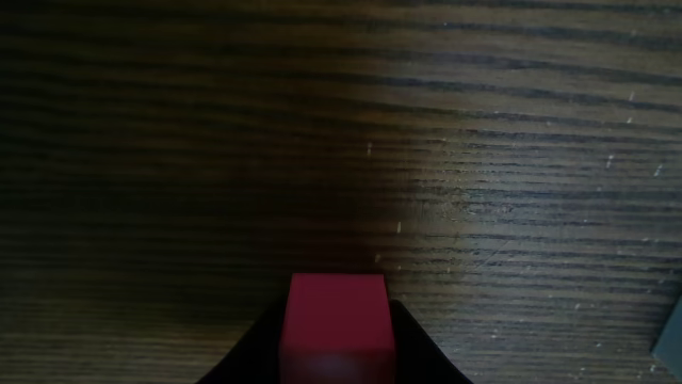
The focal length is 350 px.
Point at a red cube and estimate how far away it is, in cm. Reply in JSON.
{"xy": [337, 346], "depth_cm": 7.4}
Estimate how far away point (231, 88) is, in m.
0.080
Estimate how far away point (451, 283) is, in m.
0.099
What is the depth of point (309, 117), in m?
0.082
